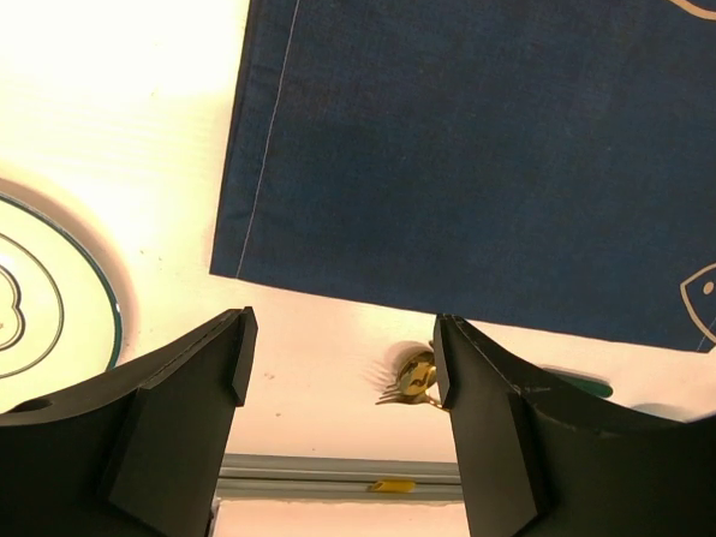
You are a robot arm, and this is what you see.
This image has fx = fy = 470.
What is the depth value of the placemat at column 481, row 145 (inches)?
About 12.4 in
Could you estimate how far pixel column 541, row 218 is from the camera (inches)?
About 13.7 in
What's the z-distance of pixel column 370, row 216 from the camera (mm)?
About 321 mm
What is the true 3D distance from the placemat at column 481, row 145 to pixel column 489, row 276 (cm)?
About 10.2 cm
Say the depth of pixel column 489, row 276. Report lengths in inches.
About 14.2 in
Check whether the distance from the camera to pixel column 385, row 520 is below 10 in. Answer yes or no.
No
